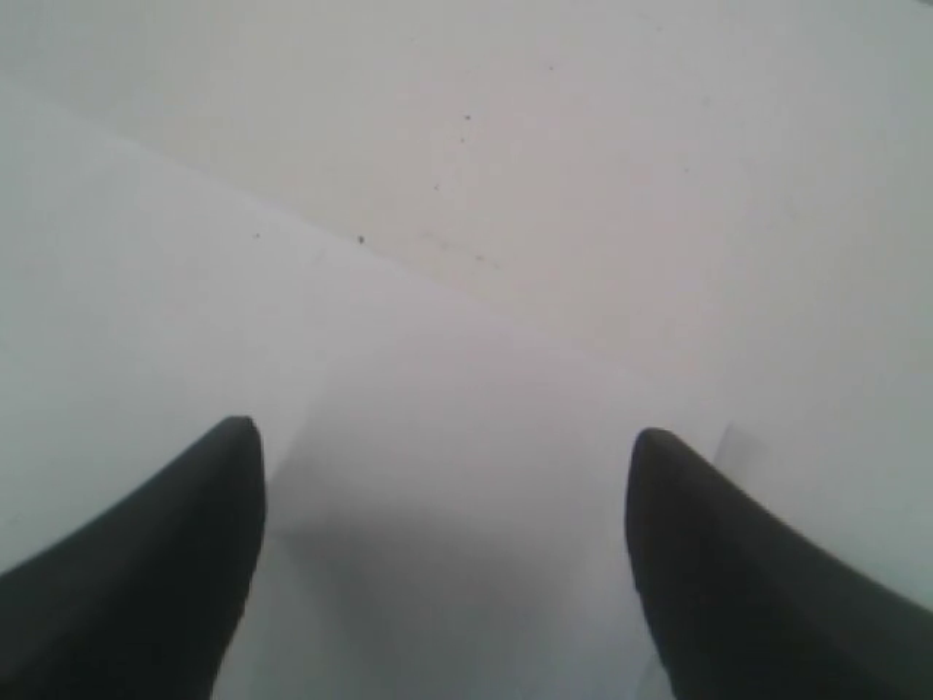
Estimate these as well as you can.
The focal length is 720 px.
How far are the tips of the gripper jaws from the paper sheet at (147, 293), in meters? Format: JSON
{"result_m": 0.086}
